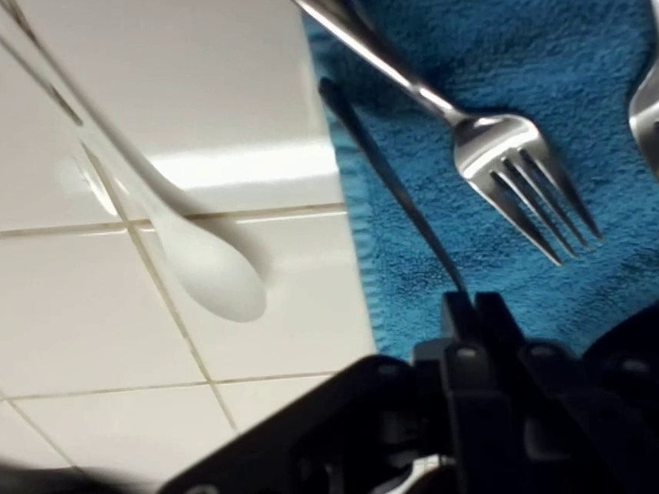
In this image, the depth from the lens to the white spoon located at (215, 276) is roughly 243 mm.
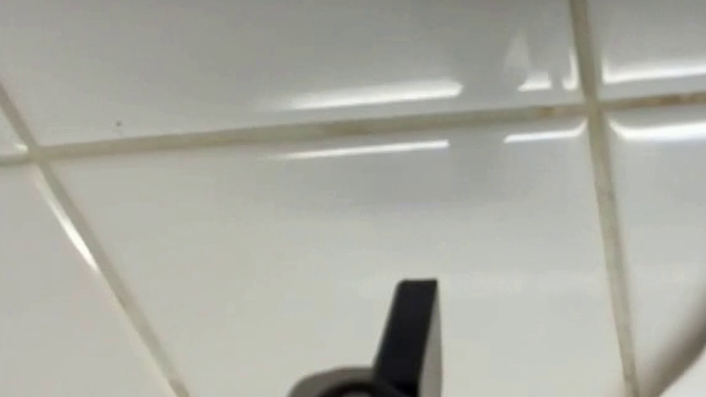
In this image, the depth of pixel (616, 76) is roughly 143 mm.
